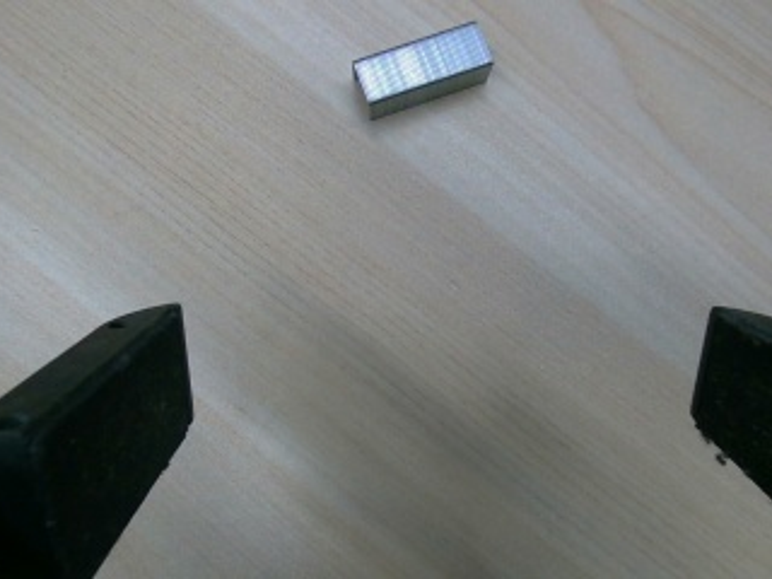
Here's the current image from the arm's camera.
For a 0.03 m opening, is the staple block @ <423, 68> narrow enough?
Yes.
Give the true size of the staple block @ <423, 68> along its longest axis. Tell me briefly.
From one end to the other, the staple block @ <423, 68> is roughly 0.035 m.
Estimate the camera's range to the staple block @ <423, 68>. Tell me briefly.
The camera sees the staple block @ <423, 68> at a depth of 0.132 m.
